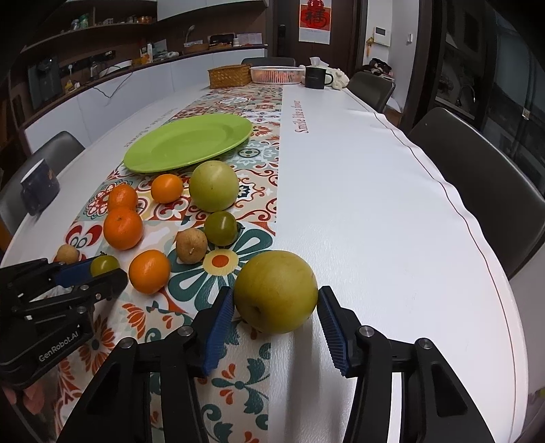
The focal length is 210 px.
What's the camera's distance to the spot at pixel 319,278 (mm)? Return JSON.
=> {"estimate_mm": 154}
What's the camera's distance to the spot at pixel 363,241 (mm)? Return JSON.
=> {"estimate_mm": 179}
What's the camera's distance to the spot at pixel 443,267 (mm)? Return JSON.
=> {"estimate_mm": 158}
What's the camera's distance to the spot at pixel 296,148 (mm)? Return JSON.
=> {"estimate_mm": 292}
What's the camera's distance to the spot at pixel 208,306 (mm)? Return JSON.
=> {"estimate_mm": 137}
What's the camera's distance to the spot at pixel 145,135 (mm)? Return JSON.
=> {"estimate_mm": 309}
